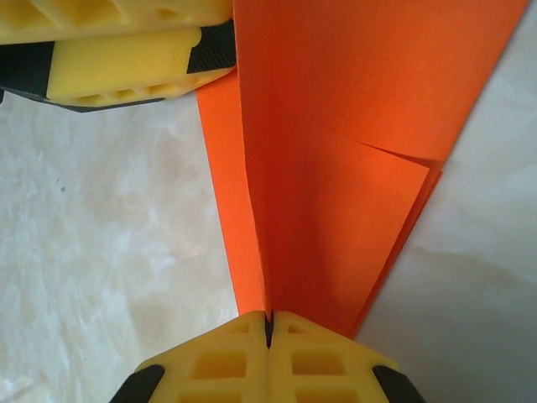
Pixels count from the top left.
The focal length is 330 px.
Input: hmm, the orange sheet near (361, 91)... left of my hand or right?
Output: Right.
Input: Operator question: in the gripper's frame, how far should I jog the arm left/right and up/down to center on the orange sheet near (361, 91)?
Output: Right by 0.025 m / up by 0.061 m.
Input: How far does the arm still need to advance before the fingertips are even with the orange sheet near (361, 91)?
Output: ~0.027 m.
